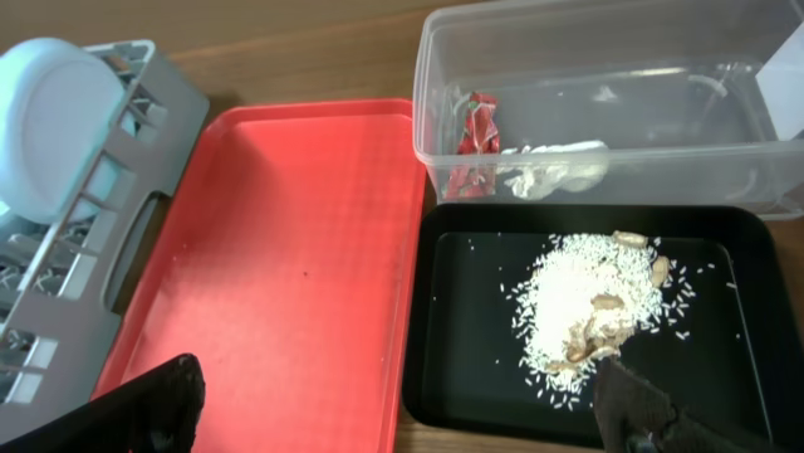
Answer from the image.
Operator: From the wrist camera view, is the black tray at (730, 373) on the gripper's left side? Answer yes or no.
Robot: No
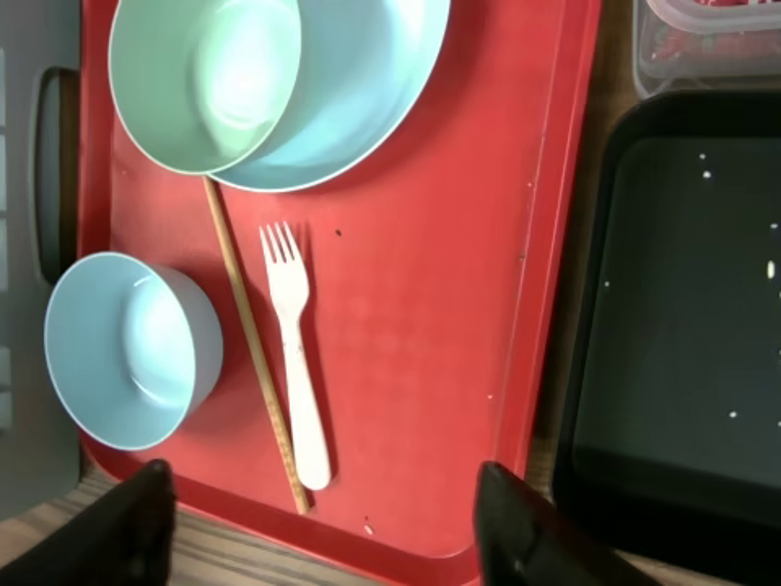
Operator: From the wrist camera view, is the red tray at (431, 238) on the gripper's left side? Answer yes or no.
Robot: No
